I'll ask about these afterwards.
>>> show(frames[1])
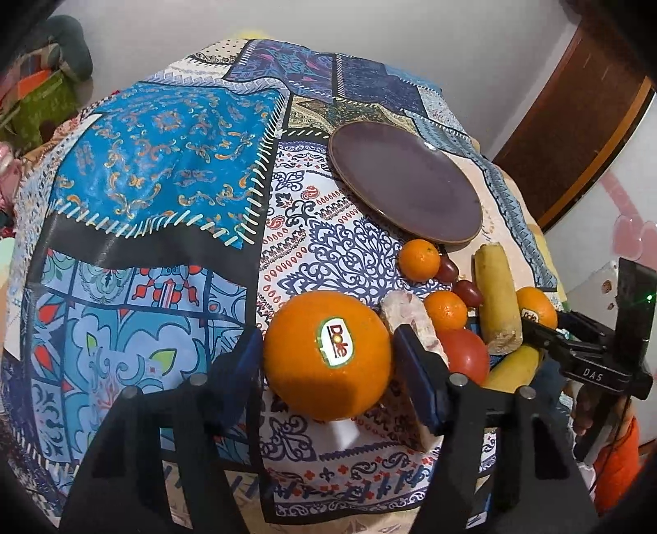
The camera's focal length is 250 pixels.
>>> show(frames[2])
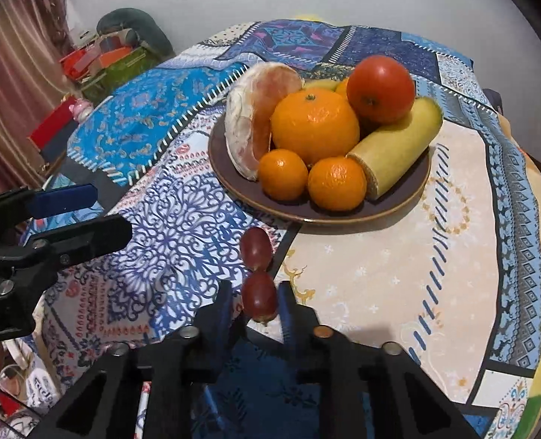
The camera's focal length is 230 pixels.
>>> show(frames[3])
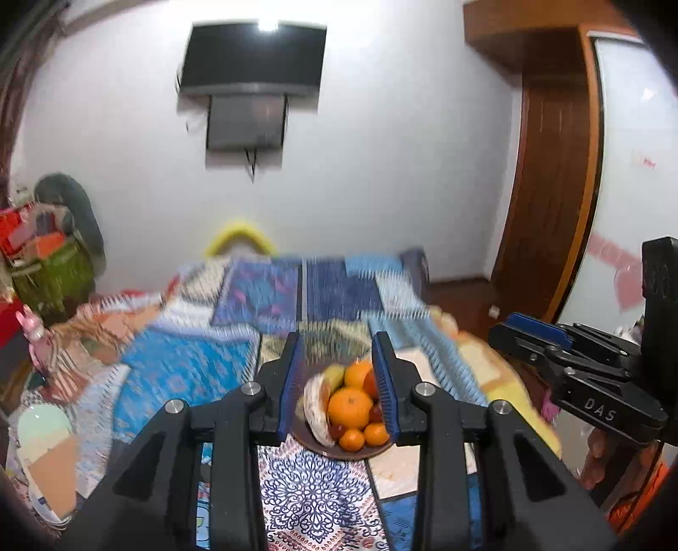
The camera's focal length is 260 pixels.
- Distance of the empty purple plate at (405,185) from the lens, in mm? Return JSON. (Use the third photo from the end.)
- {"result_mm": 261}
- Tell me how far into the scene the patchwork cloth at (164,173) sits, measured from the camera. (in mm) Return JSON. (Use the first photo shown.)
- {"result_mm": 173}
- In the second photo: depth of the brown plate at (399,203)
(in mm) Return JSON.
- {"result_mm": 134}
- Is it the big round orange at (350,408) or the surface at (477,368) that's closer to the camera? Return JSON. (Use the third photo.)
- {"result": "big round orange at (350,408)"}
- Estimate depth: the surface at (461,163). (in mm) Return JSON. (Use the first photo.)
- {"result_mm": 364}
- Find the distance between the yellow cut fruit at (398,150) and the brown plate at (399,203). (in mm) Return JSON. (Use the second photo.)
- {"result_mm": 35}
